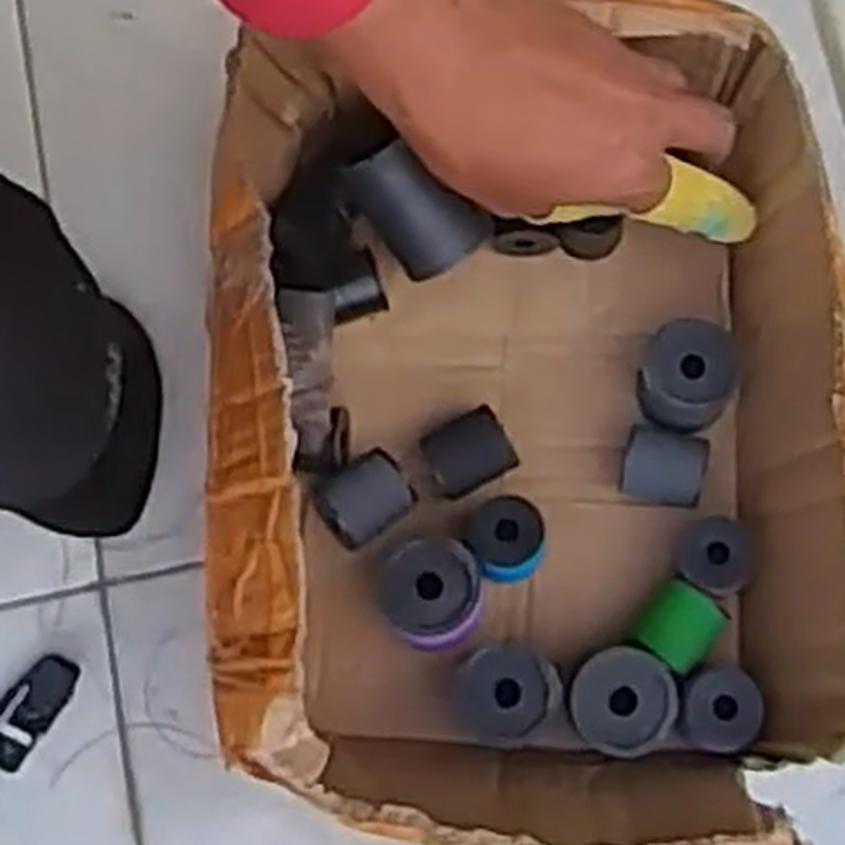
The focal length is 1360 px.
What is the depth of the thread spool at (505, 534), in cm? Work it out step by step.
Edge pixels: (505, 495), (505, 583)
True size ≈ 4.0 cm
Size in the image = 583 − 495 = 88 px
Depth = focal length × true size ÷ size in the image = 1360 × 4.0 ÷ 88 = 61.8 cm
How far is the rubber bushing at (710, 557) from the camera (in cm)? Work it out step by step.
Edge pixels: (716, 515), (716, 598)
True size ≈ 3.7 cm
Size in the image = 598 − 515 = 83 px
Depth = focal length × true size ÷ size in the image = 1360 × 3.7 ÷ 83 = 60.6 cm
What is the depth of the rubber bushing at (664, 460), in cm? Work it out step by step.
Edge pixels: (623, 456), (704, 479)
True size ≈ 3.9 cm
Size in the image = √((704 − 623)² + (479 − 456)²) = 84 px
Depth = focal length × true size ÷ size in the image = 1360 × 3.9 ÷ 84 = 63.1 cm
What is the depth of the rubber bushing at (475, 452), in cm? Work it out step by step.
Edge pixels: (427, 475), (506, 432)
True size ≈ 4.1 cm
Size in the image = √((506 − 427)² + (475 − 432)²) = 90 px
Depth = focal length × true size ÷ size in the image = 1360 × 4.1 ÷ 90 = 62.0 cm
